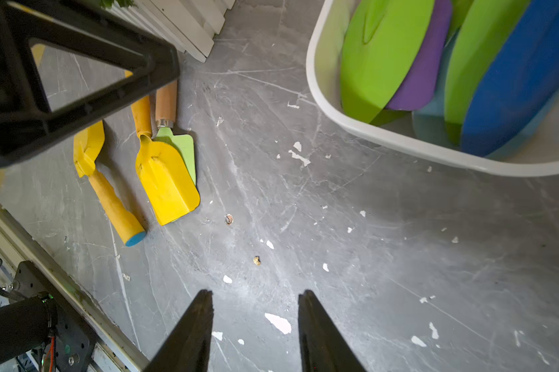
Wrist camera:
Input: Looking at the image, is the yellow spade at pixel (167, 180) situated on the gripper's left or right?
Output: left
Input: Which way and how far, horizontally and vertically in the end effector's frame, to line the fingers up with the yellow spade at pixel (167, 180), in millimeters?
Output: left 95 millimeters, down 30 millimeters
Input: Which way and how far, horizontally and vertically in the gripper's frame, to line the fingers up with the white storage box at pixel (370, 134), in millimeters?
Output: right 73 millimeters, up 46 millimeters
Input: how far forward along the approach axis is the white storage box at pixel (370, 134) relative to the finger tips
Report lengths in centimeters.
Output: about 7.3 centimeters
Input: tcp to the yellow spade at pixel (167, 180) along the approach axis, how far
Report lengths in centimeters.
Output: about 15.9 centimeters
